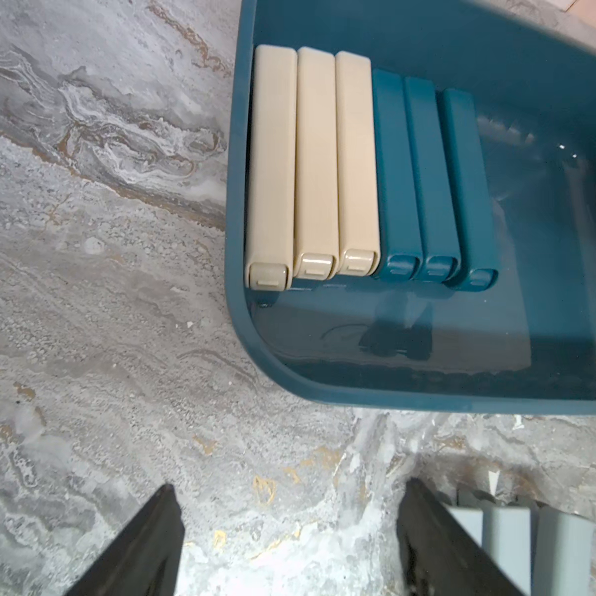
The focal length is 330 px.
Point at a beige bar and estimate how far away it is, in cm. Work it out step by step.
Position in the image: (267, 274)
Edges: (268, 289), (274, 46)
Size in pixels = √((274 - 268)² + (289 - 46)²) = 243 px
Real size ≈ 14.0 cm
Depth = focal length × real size / size in pixels = 330 × 14.0 / 243 = 19.0 cm
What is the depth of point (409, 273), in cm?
21.3
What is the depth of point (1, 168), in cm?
18.8
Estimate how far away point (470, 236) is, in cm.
21.6
